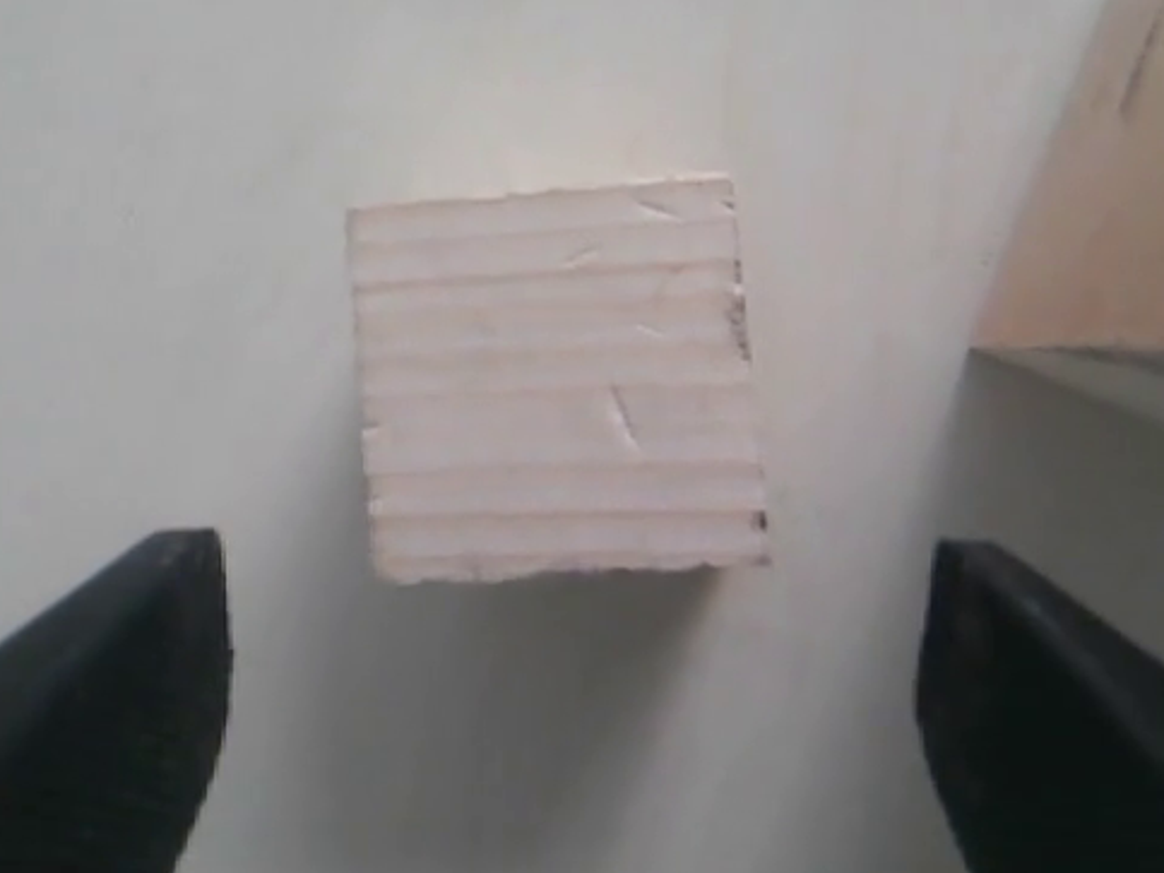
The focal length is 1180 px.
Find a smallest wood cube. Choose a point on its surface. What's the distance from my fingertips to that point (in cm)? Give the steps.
Where the fingertips would meet: at (591, 623), depth ≈ 12.0 cm
Smallest wood cube: at (556, 347), depth ≈ 14.7 cm
Forward = object depth - fingertip depth = 14.7 - 12.0 = 2.7 cm
Right of the fingertips ≈ -0.4 cm
Down from the fingertips ≈ -2.7 cm
Straight-line distance = √(forward² + right² + down²) = √(2.7² + (-0.4)² + (-2.7)²) = 3.8 cm
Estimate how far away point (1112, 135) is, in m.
0.160
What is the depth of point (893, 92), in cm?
19.5
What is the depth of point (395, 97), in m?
0.201
